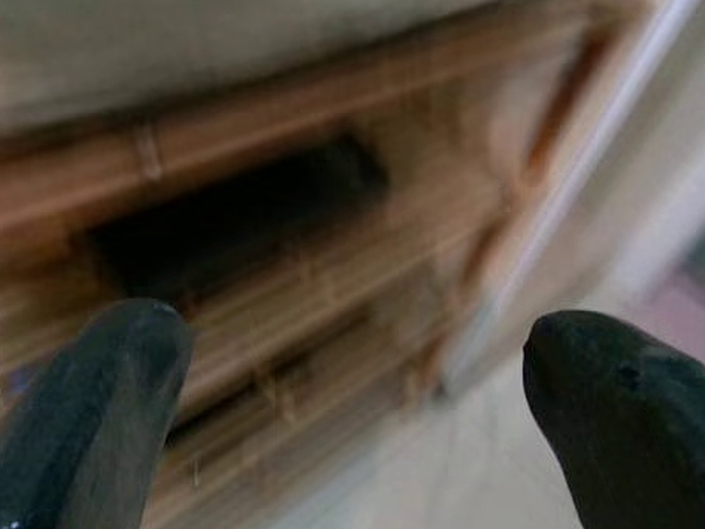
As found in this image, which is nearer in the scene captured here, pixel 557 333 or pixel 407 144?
pixel 557 333

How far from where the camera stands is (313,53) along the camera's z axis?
0.994 ft

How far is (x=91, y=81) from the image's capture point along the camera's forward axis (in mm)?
227

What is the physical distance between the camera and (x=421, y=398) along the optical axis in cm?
97.5

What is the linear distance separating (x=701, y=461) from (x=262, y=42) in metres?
0.251

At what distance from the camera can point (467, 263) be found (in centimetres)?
80.6

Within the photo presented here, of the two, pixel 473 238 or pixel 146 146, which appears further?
pixel 473 238

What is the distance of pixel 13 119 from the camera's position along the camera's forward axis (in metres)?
0.219

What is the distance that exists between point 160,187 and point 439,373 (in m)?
0.814

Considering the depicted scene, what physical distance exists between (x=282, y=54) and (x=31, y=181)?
0.129 metres

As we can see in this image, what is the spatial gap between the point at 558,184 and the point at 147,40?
0.562 metres

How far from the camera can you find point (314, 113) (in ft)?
1.013

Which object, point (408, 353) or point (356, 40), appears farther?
point (408, 353)

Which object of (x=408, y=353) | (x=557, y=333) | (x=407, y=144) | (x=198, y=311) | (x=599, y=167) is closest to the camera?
(x=557, y=333)

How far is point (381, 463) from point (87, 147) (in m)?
0.747

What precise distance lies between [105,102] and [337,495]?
721 mm

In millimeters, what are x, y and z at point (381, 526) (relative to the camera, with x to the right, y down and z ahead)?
(38, 354, 831)

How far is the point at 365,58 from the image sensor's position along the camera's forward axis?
33.3cm

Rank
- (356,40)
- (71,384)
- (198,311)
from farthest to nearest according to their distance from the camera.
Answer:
1. (198,311)
2. (356,40)
3. (71,384)

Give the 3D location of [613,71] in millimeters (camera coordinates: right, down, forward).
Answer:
(242, -179, 602)

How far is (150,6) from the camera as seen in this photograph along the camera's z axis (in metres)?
0.223

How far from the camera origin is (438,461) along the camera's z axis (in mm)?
914

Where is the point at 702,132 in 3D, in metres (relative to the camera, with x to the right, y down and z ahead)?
(0.579, -0.219, 1.080)
